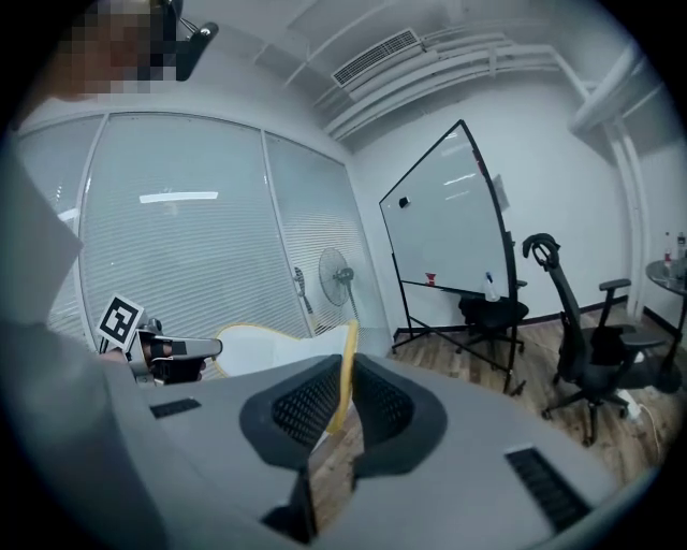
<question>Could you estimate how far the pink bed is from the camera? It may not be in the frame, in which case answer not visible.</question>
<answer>not visible</answer>
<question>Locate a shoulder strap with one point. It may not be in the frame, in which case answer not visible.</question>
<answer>not visible</answer>
